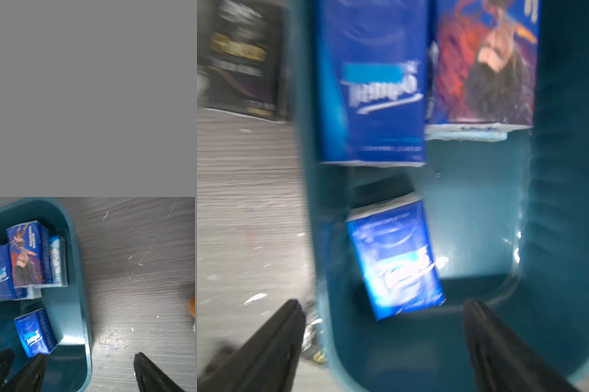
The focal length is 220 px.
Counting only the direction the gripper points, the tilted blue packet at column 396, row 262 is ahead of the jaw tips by 43 mm.
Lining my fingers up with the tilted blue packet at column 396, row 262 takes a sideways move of 11 mm right.
